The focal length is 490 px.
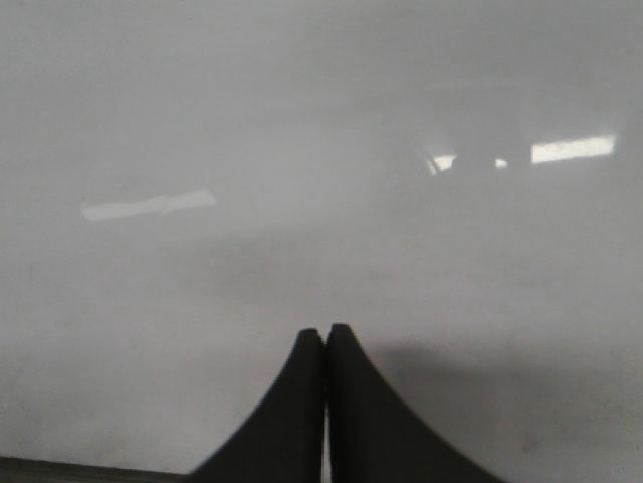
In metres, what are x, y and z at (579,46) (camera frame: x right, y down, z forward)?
(0.075, -0.054, 0.146)

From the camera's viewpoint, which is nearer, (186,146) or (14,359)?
(186,146)

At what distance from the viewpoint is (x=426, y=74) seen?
15.8 centimetres

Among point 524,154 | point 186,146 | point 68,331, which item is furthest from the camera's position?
point 68,331

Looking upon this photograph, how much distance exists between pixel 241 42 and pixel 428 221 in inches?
3.54

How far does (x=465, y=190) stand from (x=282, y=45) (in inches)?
3.11

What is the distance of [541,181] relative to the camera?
0.16 metres

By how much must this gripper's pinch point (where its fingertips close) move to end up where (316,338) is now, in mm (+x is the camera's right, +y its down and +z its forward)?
(-3, -8, -10)

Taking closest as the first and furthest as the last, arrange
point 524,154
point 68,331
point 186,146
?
point 524,154, point 186,146, point 68,331

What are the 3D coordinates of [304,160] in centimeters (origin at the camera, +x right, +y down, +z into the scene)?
(-0.7, -2.5, 17.5)

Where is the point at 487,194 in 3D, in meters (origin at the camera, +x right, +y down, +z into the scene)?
(0.053, -0.012, 0.161)

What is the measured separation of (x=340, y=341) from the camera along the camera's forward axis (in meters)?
0.10

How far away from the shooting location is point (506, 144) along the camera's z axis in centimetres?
15.6

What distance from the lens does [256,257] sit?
18.9 centimetres

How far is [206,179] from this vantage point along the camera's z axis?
0.19 metres

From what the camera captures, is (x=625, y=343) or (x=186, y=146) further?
(x=186, y=146)

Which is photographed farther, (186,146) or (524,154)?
(186,146)

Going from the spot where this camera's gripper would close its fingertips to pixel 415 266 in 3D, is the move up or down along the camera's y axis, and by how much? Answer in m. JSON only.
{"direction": "up", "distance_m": 0.020}

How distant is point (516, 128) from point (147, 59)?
133mm

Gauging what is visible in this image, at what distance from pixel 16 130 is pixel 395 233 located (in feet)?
0.55

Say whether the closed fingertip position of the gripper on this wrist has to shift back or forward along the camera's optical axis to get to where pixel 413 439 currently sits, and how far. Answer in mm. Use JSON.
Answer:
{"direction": "back", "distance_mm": 47}

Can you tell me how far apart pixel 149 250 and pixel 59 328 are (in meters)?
0.07

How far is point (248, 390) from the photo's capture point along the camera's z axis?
20.7cm

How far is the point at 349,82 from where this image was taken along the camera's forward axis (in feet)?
0.54

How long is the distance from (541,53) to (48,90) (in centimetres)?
18.4

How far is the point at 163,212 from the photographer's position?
19.7 cm

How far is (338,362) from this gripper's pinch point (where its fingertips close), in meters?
0.02
